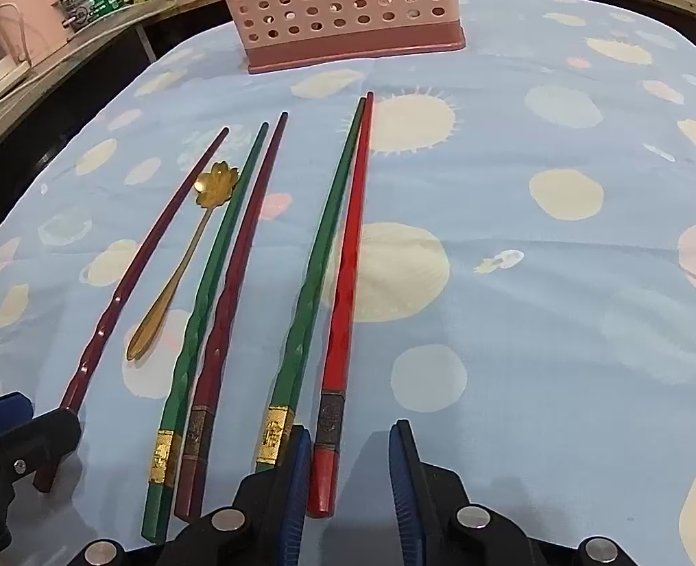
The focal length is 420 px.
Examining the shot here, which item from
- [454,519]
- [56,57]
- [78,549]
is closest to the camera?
[454,519]

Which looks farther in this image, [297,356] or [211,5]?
[211,5]

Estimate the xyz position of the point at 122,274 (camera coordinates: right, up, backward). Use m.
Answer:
(-0.117, 0.007, -0.200)

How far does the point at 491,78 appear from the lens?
24.7 centimetres

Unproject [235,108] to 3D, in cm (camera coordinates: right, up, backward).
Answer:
(-8.2, 13.1, -29.0)

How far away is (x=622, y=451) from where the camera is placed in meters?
0.103

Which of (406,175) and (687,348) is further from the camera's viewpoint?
(406,175)

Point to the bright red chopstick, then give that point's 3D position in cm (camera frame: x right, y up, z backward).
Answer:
(342, 312), at (-0.2, -1.1, -15.3)

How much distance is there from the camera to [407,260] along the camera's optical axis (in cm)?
16.6

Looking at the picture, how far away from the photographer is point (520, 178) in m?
0.183

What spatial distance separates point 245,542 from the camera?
6.8 centimetres

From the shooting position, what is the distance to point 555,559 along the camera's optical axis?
63 millimetres

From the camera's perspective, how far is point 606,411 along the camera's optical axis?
0.112 meters

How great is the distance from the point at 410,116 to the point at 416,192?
7.0 centimetres

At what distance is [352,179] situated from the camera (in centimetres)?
20.4

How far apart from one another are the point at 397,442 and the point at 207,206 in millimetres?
164

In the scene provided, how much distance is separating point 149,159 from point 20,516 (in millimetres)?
241

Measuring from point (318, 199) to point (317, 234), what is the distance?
0.025 m
